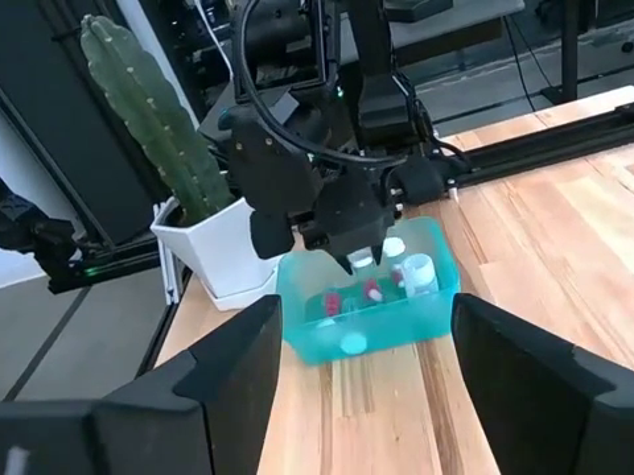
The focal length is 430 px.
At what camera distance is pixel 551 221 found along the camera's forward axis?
0.497 metres

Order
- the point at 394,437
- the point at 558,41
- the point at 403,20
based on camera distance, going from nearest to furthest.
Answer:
the point at 394,437, the point at 403,20, the point at 558,41

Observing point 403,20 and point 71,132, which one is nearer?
point 403,20

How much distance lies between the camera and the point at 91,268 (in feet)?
2.475

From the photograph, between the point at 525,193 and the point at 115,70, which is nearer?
the point at 115,70

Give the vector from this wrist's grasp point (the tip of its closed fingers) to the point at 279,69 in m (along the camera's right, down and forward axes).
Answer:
(-0.041, -0.140, 0.199)

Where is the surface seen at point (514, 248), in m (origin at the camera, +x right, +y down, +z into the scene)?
(0.227, 0.013, 0.482)

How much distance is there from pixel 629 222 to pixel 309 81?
396mm

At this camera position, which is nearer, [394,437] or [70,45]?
[394,437]

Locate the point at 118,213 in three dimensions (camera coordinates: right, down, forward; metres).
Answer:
(-1.324, -0.164, 2.895)

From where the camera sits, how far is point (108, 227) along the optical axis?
288.2 cm

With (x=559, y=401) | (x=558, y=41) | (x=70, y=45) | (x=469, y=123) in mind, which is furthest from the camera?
(x=558, y=41)

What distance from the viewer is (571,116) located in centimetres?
66.9

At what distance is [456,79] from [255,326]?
3.545 meters

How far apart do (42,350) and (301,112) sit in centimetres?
242.1

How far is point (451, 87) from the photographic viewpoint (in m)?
3.135

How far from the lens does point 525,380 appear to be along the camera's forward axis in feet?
0.234

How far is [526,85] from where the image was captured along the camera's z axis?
2761mm

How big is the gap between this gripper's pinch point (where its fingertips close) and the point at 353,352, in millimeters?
333

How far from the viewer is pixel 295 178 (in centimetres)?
30.1

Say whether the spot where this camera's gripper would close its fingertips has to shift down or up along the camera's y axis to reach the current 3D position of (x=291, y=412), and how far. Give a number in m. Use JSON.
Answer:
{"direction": "down", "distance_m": 0.147}

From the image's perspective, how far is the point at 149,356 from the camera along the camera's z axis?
53.7 centimetres

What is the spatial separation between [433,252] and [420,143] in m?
0.214

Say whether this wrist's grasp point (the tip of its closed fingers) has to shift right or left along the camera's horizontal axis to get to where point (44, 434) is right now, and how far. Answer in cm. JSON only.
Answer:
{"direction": "left", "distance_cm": 3.7}

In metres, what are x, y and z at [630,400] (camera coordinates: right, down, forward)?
(0.042, 0.022, 0.055)

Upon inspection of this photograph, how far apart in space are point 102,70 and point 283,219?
24.8cm

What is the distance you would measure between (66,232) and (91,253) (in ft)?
0.197
